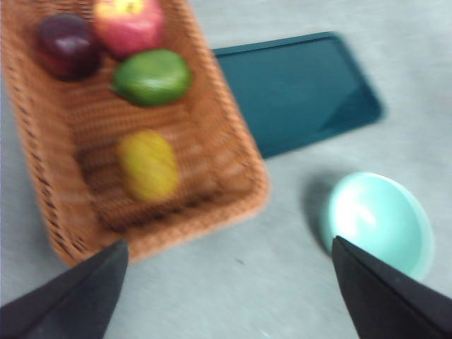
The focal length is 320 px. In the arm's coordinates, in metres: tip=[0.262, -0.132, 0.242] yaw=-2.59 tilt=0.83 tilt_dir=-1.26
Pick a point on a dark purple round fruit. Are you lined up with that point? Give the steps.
Dark purple round fruit: at (67, 46)
Spot straight below the gripper: (177, 294)
Gap right in the image ≈ -0.125 m
Gap up in the image ≈ 0.212 m
Image right, in the arm's axes = (cos(yaw), sin(yaw)) = (cos(-2.59), sin(-2.59)) = (-0.852, -0.524)
Image up, in the arm's axes = (-sin(yaw), cos(yaw)) = (0.524, -0.852)
Move = gap right × image right + gap up × image up = -0.125 × (-0.852, -0.524) + 0.212 × (0.524, -0.852) = (0.218, -0.115) m
Target = tip + move = (0.262, -0.132) + (0.218, -0.115) = (0.480, -0.247) m
Distance to move = √(0.218² + (-0.115)²) = 0.246 m
Lined up (within 0.02 m)? 0.246 ≥ 0.02, so no
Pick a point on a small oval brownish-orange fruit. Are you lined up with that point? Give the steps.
Small oval brownish-orange fruit: at (147, 166)
Spot straight below the gripper: (177, 294)
Gap right in the image ≈ -0.041 m
Gap up in the image ≈ 0.104 m
Image right, in the arm's axes = (cos(yaw), sin(yaw)) = (cos(-2.59), sin(-2.59)) = (-0.852, -0.524)
Image up, in the arm's axes = (-sin(yaw), cos(yaw)) = (0.524, -0.852)
Move = gap right × image right + gap up × image up = -0.041 × (-0.852, -0.524) + 0.104 × (0.524, -0.852) = (0.089, -0.067) m
Target = tip + move = (0.262, -0.132) + (0.089, -0.067) = (0.351, -0.199) m
Distance to move = √(0.089² + (-0.067)²) = 0.111 m
Lined up (within 0.02 m)? 0.111 ≥ 0.02, so no
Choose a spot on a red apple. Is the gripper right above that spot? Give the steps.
Red apple: at (128, 26)
Spot straight below the gripper: (177, 294)
Gap right in the image ≈ -0.073 m
Gap up in the image ≈ 0.242 m
Image right, in the arm's axes = (cos(yaw), sin(yaw)) = (cos(-2.59), sin(-2.59)) = (-0.852, -0.524)
Image up, in the arm's axes = (-sin(yaw), cos(yaw)) = (0.524, -0.852)
Move = gap right × image right + gap up × image up = -0.073 × (-0.852, -0.524) + 0.242 × (0.524, -0.852) = (0.189, -0.168) m
Target = tip + move = (0.262, -0.132) + (0.189, -0.168) = (0.451, -0.300) m
Distance to move = √(0.189² + (-0.168)²) = 0.253 m
Lined up (within 0.02 m)? 0.253 ≥ 0.02, so no
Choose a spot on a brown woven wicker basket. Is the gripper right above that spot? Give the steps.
Brown woven wicker basket: at (240, 151)
Spot straight below the gripper: (177, 294)
Gap right in the image ≈ 0.049 m
Gap up in the image ≈ 0.132 m
Image right, in the arm's axes = (cos(yaw), sin(yaw)) = (cos(-2.59), sin(-2.59)) = (-0.852, -0.524)
Image up, in the arm's axes = (-sin(yaw), cos(yaw)) = (0.524, -0.852)
Move = gap right × image right + gap up × image up = 0.049 × (-0.852, -0.524) + 0.132 × (0.524, -0.852) = (0.027, -0.138) m
Target = tip + move = (0.262, -0.132) + (0.027, -0.138) = (0.289, -0.270) m
Distance to move = √(0.027² + (-0.138)²) = 0.141 m
Lined up (within 0.02 m)? 0.141 ≥ 0.02, so no
